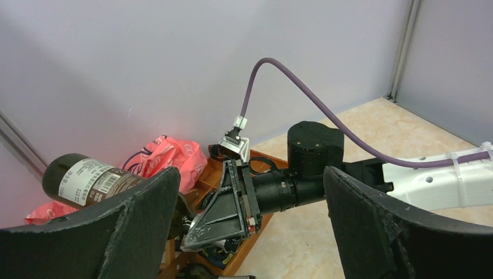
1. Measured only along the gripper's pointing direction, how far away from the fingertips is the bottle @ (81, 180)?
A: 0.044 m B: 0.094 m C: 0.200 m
B
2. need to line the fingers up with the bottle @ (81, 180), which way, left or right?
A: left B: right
A
